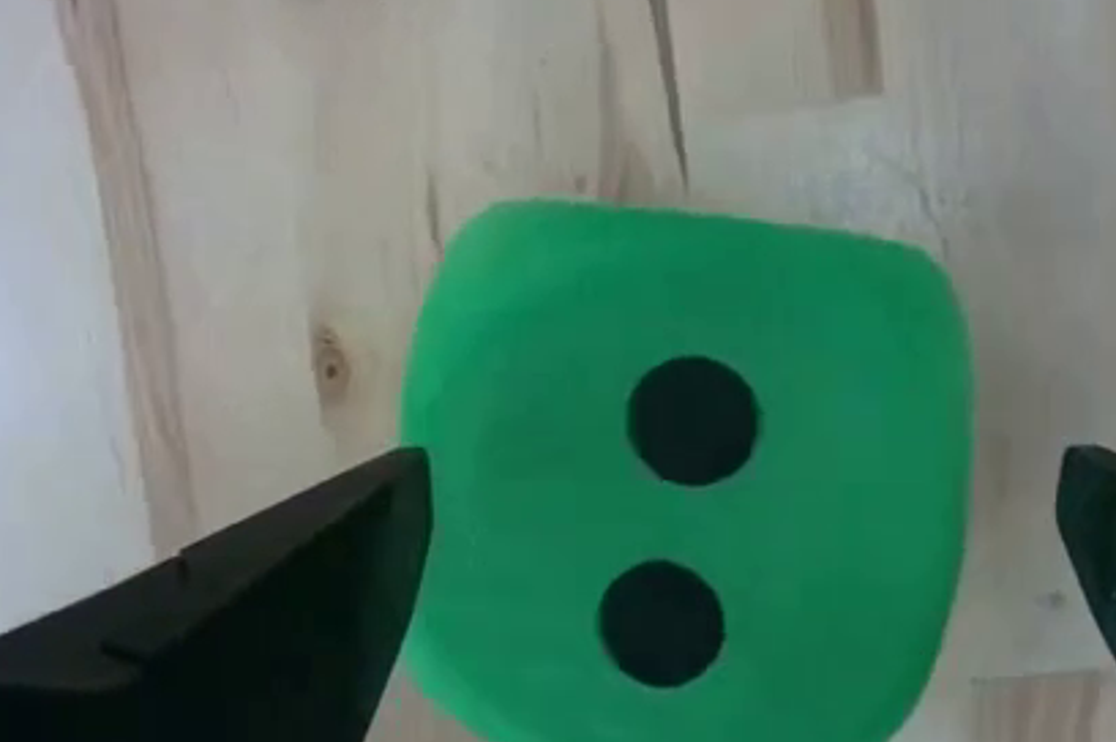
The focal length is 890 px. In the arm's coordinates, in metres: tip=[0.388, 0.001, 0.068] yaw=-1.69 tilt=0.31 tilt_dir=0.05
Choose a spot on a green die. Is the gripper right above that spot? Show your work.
Green die: at (691, 495)
Going straight down, the gripper lands at: (752, 473)
Gap right in the picture ≈ -0.008 m
Gap up in the picture ≈ -0.003 m
Picture right, in the arm's axes = (cos(yaw), sin(yaw)) = (cos(-1.69), sin(-1.69)) = (-0.119, -0.993)
Picture up, in the arm's axes = (-sin(yaw), cos(yaw)) = (0.993, -0.119)
Move = gap right × picture right + gap up × picture up = -0.008 × (-0.119, -0.993) + (-0.003) × (0.993, -0.119) = (-0.002, 0.008) m
New position = tip + move = (0.388, 0.001) + (-0.002, 0.008) = (0.386, 0.009) m
Length of the move = √((-0.002)² + 0.008²) = 0.008 m
Lined up (within 0.02 m)? 0.008 < 0.02, so yes
